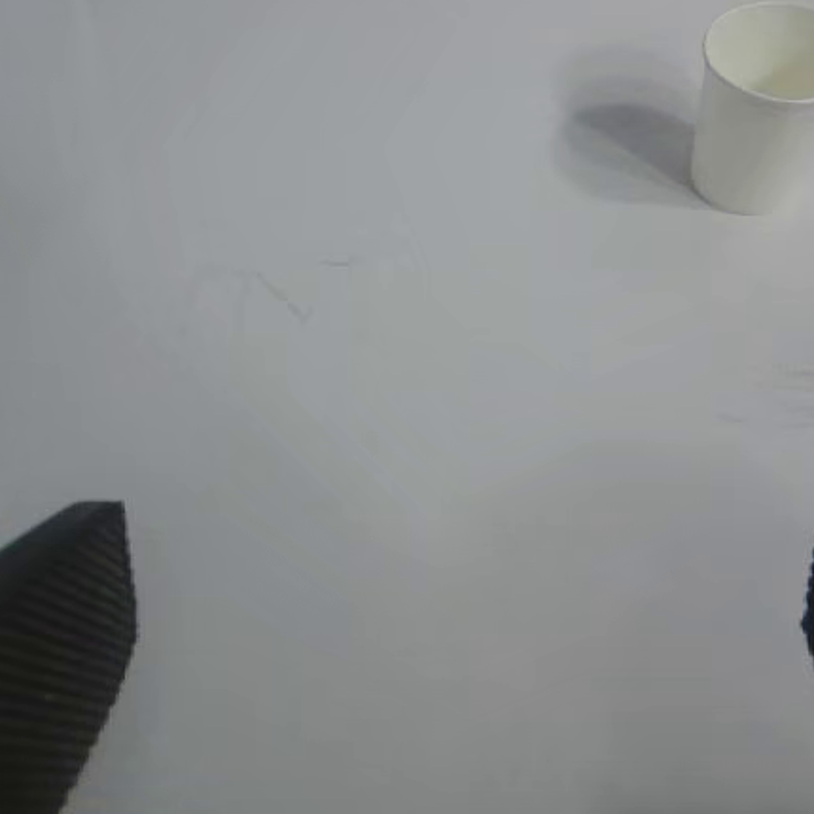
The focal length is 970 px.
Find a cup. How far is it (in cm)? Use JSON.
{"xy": [782, 59], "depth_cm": 49.9}
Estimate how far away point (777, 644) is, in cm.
36.8
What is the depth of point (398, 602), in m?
0.377
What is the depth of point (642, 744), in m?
0.346
